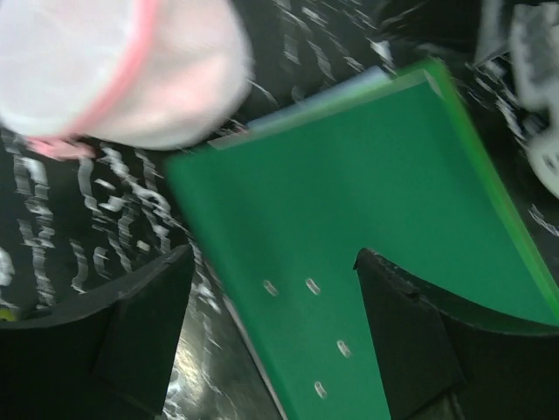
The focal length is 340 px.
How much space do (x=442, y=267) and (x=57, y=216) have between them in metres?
0.354

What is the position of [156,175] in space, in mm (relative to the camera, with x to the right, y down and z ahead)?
(-118, -36, 324)

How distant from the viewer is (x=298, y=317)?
25.2cm

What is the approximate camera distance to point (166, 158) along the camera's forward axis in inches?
12.87

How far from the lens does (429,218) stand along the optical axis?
0.317 m

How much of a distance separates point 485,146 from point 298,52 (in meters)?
0.228

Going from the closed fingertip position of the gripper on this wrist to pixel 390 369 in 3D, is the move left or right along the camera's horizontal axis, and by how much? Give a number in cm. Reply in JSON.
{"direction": "right", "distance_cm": 3.7}

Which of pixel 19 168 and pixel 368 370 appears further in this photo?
pixel 19 168

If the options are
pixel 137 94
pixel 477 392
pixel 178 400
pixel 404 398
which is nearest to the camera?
pixel 477 392

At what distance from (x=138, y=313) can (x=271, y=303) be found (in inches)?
6.35

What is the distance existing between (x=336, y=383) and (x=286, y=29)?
0.342m

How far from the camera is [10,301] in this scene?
0.965 ft

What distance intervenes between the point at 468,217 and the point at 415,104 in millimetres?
125

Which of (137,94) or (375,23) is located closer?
(137,94)

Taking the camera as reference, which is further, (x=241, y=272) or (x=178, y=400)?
(x=178, y=400)

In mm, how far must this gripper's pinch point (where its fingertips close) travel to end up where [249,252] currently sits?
104

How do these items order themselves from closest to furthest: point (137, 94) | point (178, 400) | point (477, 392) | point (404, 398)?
point (477, 392)
point (404, 398)
point (137, 94)
point (178, 400)

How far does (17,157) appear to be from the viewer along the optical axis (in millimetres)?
310

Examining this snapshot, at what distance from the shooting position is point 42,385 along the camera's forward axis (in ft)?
0.194

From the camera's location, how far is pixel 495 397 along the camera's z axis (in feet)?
0.195

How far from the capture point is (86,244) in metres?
0.308

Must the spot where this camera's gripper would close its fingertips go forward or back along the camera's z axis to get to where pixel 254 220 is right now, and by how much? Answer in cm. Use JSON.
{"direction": "forward", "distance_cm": 10.9}

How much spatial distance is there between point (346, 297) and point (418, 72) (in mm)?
248

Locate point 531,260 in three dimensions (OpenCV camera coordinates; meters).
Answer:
(0.260, 0.049, 0.350)

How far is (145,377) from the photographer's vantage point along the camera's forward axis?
3.96 inches

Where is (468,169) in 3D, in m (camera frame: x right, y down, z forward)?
(0.194, -0.045, 0.349)

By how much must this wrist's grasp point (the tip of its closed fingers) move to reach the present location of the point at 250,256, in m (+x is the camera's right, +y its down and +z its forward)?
(-0.021, 0.013, 0.101)
